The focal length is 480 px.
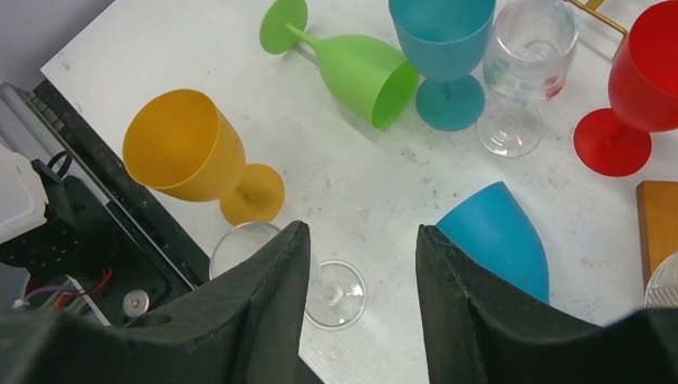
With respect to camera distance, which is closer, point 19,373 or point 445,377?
point 19,373

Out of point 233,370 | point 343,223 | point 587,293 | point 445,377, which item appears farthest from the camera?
point 343,223

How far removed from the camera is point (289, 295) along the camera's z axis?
0.362 ft

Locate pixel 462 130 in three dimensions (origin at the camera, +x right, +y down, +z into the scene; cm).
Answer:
(13.3, -6.6, 50.2)

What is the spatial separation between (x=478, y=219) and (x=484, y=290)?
32.0 cm

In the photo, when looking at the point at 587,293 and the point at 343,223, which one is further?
the point at 343,223

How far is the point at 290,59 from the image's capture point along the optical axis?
0.575m

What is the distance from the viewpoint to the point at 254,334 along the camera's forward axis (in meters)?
0.078

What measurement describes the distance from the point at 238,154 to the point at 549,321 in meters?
0.366

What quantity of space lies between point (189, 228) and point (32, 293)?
0.626ft

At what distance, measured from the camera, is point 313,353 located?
18.60 inches

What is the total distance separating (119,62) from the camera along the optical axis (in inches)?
24.81

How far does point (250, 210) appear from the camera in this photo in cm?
52.4

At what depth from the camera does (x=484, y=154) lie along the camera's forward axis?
490 mm

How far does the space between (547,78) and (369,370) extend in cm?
30.6

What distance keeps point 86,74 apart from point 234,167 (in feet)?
1.174

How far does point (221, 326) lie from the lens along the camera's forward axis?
0.229 ft

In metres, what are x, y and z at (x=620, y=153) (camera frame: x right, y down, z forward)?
(0.282, -0.038, 0.453)

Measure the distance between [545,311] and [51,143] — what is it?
0.663m

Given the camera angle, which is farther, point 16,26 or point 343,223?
point 16,26

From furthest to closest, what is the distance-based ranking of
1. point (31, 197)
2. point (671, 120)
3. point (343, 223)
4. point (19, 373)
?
1. point (343, 223)
2. point (31, 197)
3. point (671, 120)
4. point (19, 373)

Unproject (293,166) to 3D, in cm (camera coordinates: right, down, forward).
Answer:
(-4.9, -2.8, 53.4)

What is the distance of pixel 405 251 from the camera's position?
0.480 metres
